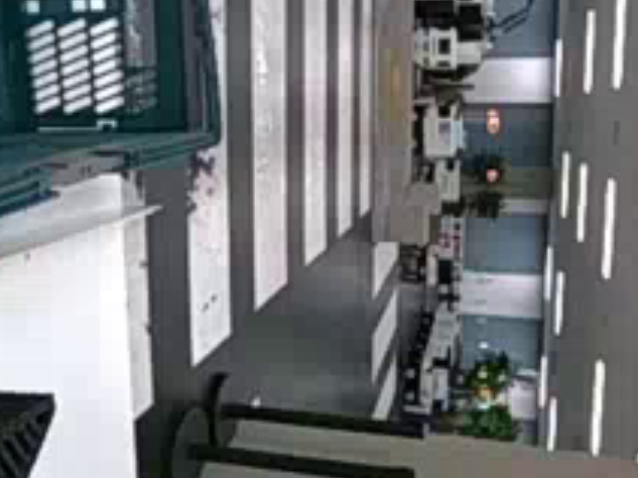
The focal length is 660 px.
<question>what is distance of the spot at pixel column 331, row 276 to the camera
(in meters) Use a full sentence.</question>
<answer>Along the camera's viewing axis, the spot at pixel column 331, row 276 is 4.97 m out.</answer>
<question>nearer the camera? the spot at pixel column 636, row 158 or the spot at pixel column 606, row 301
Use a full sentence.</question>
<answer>Of the spot at pixel column 636, row 158 and the spot at pixel column 606, row 301, the camera is closer to the spot at pixel column 636, row 158.</answer>
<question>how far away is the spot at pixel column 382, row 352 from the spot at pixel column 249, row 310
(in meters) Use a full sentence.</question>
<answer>The straight-line distance between the spot at pixel column 249, row 310 and the spot at pixel column 382, row 352 is 4.92 m.</answer>
